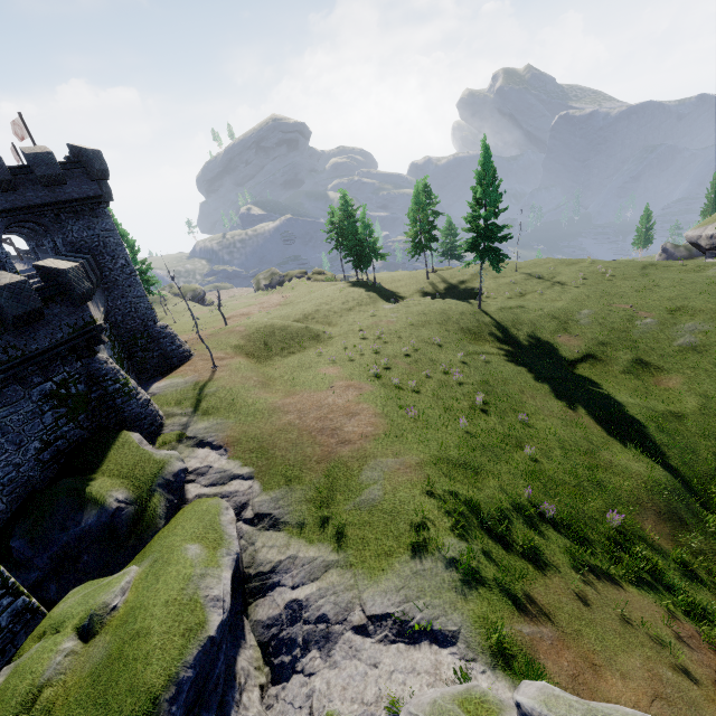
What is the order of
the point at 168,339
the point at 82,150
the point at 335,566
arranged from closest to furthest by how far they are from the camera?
1. the point at 335,566
2. the point at 82,150
3. the point at 168,339

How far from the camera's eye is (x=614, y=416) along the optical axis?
2269cm

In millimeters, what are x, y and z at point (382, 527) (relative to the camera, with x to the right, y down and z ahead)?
(895, 6306, 13320)

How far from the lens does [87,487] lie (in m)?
15.4

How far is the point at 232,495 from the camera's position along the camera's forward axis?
17.0 meters

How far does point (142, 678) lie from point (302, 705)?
4.35 m

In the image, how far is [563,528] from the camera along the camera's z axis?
1481 cm

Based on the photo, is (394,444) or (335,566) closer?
(335,566)

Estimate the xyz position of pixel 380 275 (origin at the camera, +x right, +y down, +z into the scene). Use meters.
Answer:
(4.06, -14.56, 63.41)

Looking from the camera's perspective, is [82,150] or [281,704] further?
[82,150]

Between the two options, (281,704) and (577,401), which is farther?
(577,401)

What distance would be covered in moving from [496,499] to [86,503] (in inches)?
670

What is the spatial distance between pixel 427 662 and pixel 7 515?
1801 centimetres

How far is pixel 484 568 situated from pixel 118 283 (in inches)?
1151

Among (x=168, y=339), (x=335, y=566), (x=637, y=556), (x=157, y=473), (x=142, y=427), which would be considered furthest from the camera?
(x=168, y=339)

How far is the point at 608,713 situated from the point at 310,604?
10271mm

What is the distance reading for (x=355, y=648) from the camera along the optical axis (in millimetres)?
10188

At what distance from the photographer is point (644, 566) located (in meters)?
14.1

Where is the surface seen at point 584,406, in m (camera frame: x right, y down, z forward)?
(14.92, 3.21, 23.58)

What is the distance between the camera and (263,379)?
26.1 m

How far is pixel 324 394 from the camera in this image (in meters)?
22.7

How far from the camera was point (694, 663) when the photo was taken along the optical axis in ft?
34.2

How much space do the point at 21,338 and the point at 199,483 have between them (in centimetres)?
1008
